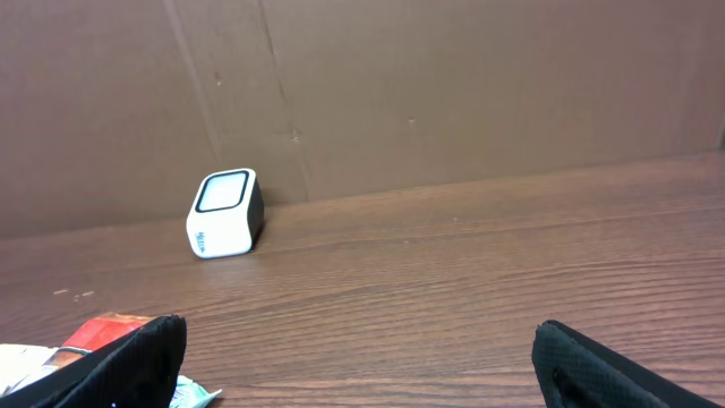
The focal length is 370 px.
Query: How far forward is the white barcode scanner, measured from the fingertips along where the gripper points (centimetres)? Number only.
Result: 38
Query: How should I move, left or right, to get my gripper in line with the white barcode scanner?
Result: left
